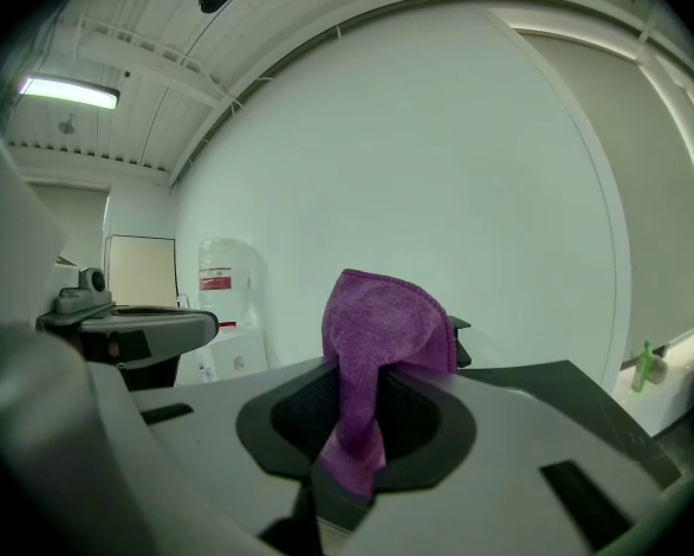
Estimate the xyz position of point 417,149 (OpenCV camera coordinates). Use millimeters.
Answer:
(238, -435, 495)

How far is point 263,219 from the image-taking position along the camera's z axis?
89.1 centimetres

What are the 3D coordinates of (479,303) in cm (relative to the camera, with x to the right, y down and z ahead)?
(38.6, 7.9, 44.6)

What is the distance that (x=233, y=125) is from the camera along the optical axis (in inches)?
45.52

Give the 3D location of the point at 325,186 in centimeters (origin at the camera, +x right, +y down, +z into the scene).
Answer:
(-9.1, -37.9, 68.4)

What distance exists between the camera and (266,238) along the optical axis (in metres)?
0.879

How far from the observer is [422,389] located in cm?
6.4

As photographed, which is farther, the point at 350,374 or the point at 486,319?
the point at 486,319

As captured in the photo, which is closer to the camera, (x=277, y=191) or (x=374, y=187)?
(x=374, y=187)

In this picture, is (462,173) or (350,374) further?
(462,173)

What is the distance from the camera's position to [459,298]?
0.474 meters

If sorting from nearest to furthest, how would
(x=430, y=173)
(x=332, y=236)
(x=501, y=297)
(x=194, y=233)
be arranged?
1. (x=501, y=297)
2. (x=430, y=173)
3. (x=332, y=236)
4. (x=194, y=233)

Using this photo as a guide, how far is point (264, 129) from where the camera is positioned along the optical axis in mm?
909

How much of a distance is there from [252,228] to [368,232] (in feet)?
2.347

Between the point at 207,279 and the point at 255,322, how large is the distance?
352 mm

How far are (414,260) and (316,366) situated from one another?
510 mm

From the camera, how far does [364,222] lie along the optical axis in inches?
24.05

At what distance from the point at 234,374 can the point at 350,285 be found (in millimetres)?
954

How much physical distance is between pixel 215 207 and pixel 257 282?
2.884ft

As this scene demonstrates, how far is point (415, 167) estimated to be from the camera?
50.7cm

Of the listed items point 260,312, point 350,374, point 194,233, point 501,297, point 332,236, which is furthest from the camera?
point 194,233

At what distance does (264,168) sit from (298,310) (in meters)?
0.832

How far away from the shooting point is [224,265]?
31.30 inches
